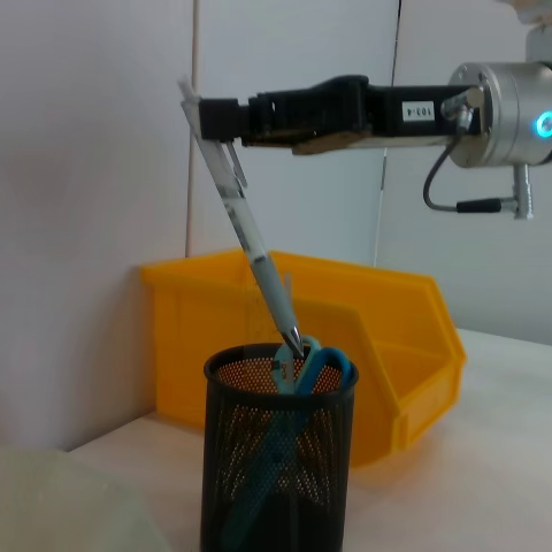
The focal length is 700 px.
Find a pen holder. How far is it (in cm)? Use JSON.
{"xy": [276, 449], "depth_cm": 34.6}
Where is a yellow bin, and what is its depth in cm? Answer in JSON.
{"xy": [386, 316], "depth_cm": 57.5}
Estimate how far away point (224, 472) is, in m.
0.355
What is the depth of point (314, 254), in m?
0.789
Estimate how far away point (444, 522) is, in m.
0.430
